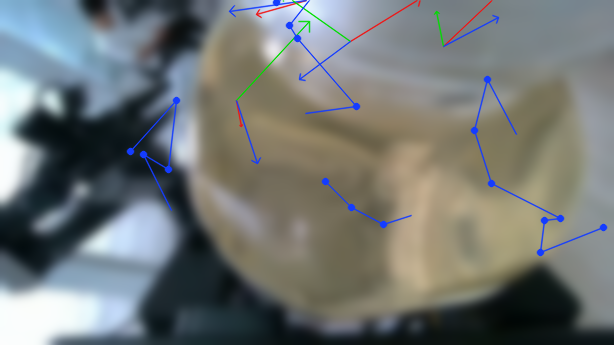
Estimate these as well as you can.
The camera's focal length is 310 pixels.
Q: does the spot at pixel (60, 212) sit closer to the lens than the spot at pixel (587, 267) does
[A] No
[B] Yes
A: A
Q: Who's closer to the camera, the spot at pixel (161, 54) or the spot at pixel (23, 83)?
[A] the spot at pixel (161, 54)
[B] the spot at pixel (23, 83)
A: B
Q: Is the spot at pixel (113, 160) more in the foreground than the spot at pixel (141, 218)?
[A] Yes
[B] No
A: A
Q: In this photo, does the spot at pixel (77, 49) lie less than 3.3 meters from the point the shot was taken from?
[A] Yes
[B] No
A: A
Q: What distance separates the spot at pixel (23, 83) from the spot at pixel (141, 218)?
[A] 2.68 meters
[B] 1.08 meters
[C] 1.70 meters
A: B
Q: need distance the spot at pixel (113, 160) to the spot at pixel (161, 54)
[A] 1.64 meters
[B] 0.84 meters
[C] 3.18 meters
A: A
